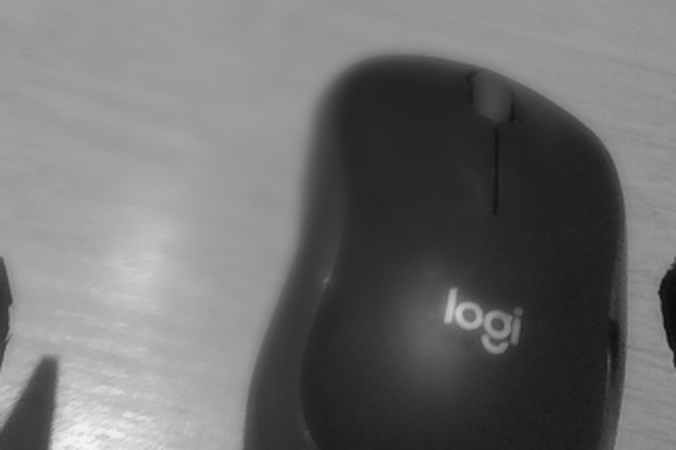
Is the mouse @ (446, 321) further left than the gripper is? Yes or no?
No
